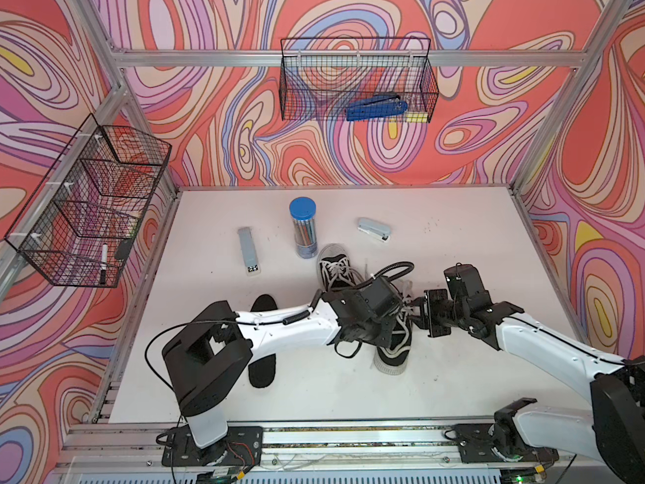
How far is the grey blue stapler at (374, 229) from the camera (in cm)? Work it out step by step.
Opposite edges: (357, 221), (391, 237)
Actual size ≈ 11.3 cm
Size in pixels = sqrt((391 - 357)^2 + (237 - 221)^2) = 38 px
Focal length ≈ 360 px
Distance from the camera = focal length * actual size / size in pixels = 360 * 11.3 / 38 = 107.1 cm
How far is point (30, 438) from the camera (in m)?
0.673
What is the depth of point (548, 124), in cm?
106.5
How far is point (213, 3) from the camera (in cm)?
83.7
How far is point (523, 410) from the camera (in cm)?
65.4
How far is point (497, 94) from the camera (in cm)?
101.5
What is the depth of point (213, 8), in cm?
84.7
